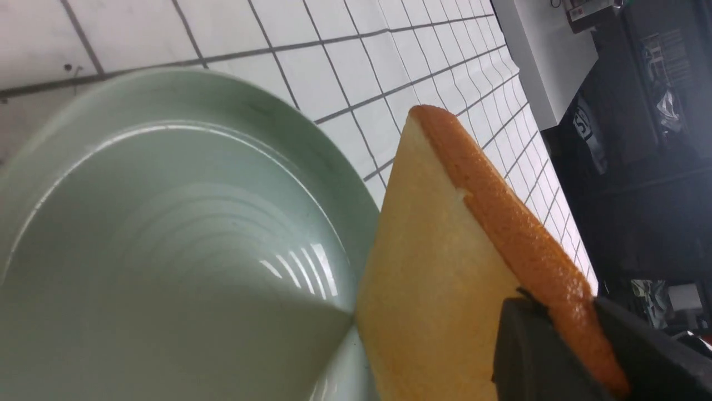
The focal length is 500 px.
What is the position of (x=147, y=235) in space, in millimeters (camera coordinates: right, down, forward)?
(-73, 10, 174)

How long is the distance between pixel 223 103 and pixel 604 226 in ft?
10.103

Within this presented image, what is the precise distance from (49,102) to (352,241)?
0.148 metres

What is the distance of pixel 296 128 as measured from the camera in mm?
226

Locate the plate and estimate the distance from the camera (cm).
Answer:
[167, 223], 18.2 cm

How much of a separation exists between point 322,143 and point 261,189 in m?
0.036

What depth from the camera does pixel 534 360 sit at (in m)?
0.088

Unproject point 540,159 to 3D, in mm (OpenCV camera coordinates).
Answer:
(231, -61, 643)

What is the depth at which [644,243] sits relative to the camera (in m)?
2.843

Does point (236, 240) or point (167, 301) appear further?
point (236, 240)

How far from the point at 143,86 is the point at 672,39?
2.786m

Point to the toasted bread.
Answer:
[434, 268]

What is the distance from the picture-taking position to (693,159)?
254.5 centimetres

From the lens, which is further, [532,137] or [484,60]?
[532,137]

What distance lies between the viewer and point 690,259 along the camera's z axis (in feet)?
9.088

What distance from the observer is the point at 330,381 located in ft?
0.763

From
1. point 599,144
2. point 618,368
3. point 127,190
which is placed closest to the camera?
point 618,368

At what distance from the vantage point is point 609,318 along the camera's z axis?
0.101m

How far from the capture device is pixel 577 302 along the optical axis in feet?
0.322
